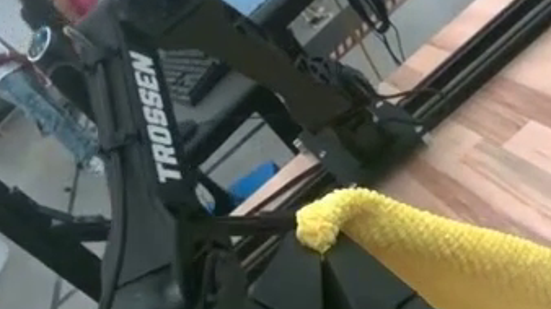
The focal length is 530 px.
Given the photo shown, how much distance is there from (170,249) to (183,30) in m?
0.23

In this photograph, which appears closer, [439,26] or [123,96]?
[123,96]

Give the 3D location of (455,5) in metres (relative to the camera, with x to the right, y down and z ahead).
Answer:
(0.907, -0.753, 2.708)

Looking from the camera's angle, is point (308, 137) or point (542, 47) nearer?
point (542, 47)

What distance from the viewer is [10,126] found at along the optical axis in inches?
187.44

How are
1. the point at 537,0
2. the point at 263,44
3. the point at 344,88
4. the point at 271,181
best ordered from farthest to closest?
1. the point at 271,181
2. the point at 537,0
3. the point at 344,88
4. the point at 263,44

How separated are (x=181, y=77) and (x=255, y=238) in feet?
1.96

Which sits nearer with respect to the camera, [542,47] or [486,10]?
[542,47]

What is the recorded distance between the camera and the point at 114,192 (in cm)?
31.2

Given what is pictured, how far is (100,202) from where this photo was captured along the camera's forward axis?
4022mm

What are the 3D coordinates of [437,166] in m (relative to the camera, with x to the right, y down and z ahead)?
(0.187, 0.014, 0.619)

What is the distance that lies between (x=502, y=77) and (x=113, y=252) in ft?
1.76

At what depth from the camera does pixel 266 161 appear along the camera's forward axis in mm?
2474

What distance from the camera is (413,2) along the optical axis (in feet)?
9.96

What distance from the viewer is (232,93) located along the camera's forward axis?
41.12 inches

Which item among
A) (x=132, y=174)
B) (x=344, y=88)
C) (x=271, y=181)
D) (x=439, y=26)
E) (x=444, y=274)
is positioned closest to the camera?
(x=444, y=274)

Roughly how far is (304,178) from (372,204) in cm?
65.0

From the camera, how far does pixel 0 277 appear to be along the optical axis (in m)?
4.06

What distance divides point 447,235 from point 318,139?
0.63m

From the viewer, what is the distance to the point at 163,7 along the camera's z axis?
38.4cm

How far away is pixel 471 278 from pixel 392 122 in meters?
0.56

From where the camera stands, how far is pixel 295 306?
7.2 centimetres

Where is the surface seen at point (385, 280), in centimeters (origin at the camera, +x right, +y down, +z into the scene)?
(1.7, 1.9, 8.1)
